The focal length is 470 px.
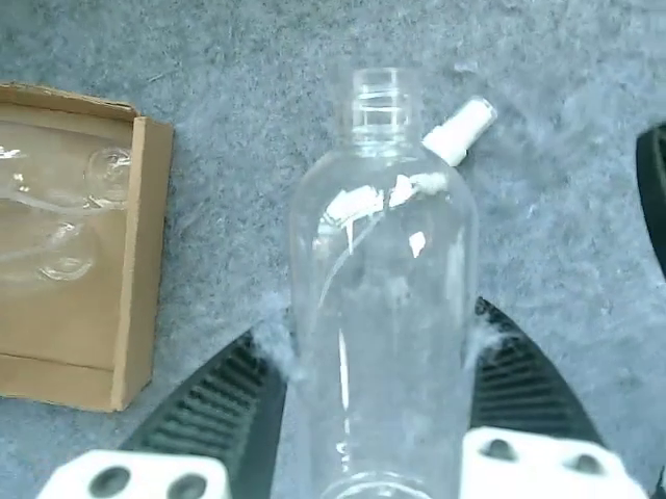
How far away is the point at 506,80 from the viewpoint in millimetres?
242

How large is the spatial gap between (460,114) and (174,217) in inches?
6.52

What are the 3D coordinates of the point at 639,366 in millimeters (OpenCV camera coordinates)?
(170, 66, 261)

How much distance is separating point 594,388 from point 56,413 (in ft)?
1.054

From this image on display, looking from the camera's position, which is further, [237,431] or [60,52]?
[60,52]

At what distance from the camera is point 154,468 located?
74mm

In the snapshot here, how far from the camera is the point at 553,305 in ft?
0.850

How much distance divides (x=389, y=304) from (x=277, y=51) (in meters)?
0.181

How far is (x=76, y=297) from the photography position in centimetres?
27.7

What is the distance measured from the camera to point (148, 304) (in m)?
0.254

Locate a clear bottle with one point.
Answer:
[384,270]

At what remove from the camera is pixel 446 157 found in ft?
0.776

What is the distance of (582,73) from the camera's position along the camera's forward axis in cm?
23.8

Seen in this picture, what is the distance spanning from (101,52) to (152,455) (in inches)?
9.60

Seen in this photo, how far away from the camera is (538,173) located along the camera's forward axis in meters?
0.248

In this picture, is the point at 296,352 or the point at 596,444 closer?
the point at 596,444

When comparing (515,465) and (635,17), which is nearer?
(515,465)

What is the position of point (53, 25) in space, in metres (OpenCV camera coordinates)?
(-0.150, -0.119, 0.253)

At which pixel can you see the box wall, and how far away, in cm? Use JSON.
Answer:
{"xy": [141, 261], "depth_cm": 24.1}
